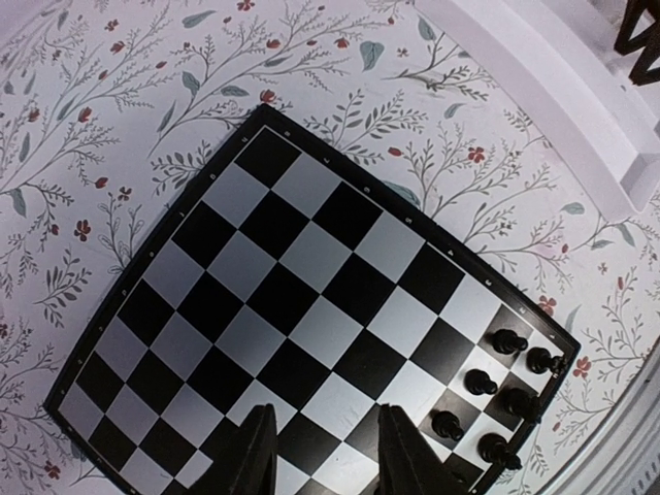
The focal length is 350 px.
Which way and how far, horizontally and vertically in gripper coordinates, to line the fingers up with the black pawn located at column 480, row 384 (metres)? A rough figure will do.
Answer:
0.09 metres right, 0.07 metres down.
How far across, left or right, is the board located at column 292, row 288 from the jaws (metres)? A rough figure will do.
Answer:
0.02 metres left.
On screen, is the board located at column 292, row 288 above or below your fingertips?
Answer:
Above.
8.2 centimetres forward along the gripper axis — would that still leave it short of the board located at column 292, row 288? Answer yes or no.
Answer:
Yes.
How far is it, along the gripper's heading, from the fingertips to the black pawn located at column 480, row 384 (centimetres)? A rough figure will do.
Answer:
Around 7 centimetres.
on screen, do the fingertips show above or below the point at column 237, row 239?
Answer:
Below.
